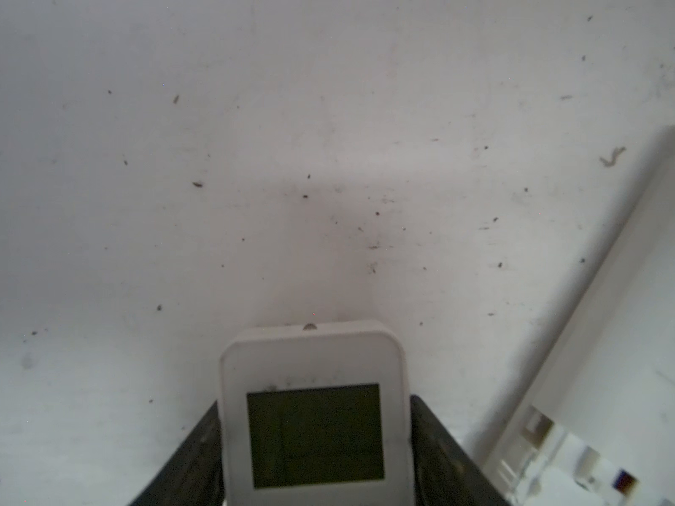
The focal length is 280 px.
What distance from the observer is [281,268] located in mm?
94

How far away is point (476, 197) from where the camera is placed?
0.318 ft

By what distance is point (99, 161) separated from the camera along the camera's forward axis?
88mm

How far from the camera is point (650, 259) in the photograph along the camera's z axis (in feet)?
0.292

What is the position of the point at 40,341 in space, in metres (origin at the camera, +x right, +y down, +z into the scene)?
(-0.100, 0.028, 0.089)

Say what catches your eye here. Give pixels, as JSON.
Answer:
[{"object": "face-up remote", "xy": [314, 364]}]

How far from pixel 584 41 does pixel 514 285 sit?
7.8 centimetres

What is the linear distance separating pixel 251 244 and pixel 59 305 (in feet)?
0.222

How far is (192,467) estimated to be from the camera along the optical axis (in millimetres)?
61

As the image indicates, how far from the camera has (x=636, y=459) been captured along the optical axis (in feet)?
0.290

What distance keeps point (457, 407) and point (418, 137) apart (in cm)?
8.6

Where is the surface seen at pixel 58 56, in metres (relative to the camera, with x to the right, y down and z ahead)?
(-0.093, -0.061, 0.086)

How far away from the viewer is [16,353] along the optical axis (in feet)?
0.290

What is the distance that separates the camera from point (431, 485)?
64 millimetres

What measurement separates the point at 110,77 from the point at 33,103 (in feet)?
0.089
